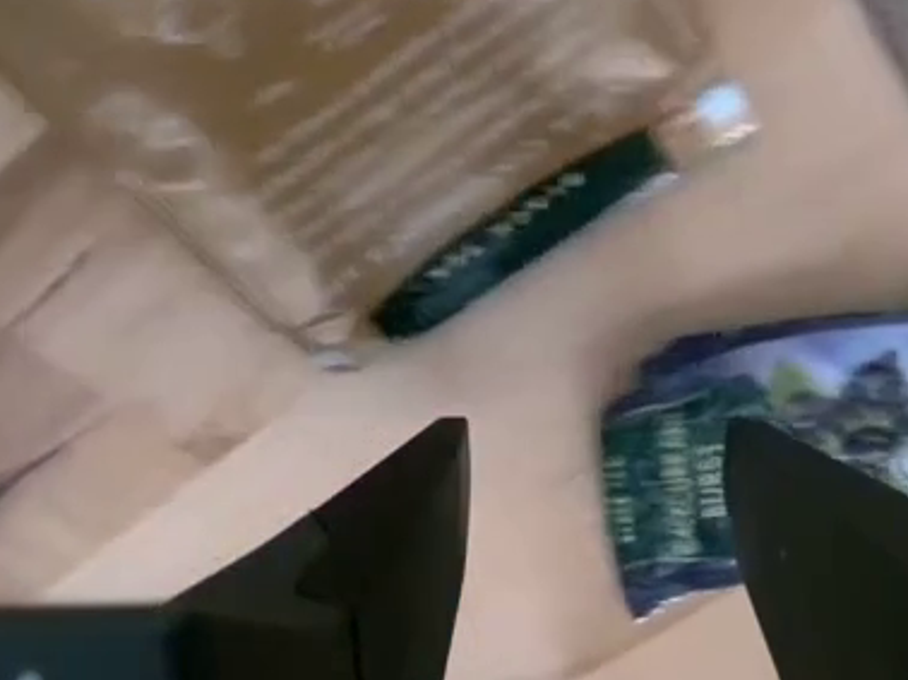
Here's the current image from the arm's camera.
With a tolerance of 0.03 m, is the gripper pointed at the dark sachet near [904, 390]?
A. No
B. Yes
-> A
